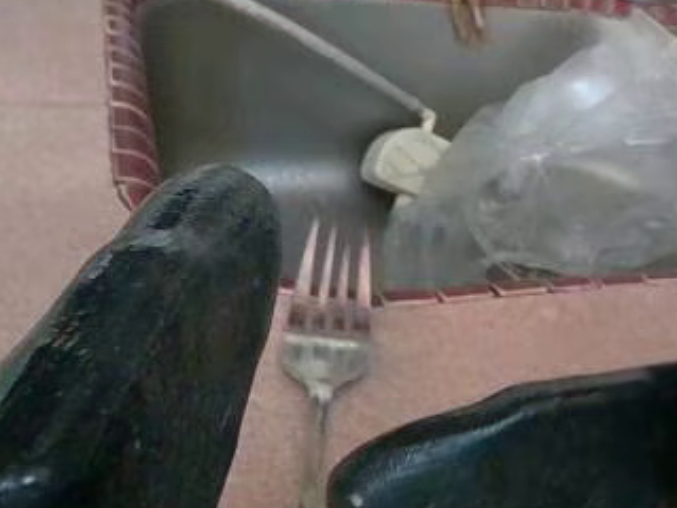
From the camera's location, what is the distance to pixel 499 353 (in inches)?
9.50

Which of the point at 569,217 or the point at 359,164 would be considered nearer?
the point at 569,217

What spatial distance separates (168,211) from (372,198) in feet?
1.633

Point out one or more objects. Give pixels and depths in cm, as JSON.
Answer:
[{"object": "fork", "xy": [319, 334], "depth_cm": 24.0}]

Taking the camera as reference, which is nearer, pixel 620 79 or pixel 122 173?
pixel 122 173

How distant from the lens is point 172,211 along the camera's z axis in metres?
0.092

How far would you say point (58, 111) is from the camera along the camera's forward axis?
1.088 feet

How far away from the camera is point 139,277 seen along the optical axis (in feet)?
0.256

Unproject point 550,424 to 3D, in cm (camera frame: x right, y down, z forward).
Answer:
(3.4, 2.7, 13.6)

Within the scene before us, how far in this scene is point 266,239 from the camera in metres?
0.101

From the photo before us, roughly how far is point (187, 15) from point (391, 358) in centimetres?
31.5

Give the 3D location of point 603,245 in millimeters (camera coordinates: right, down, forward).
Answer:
(154, -5, 485)

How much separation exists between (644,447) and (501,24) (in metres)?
0.474

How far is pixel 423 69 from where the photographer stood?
0.572 m

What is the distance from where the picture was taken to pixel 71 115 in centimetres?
33.0

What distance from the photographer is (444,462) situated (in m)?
0.134

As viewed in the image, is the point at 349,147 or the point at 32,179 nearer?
the point at 32,179

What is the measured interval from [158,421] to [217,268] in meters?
0.017
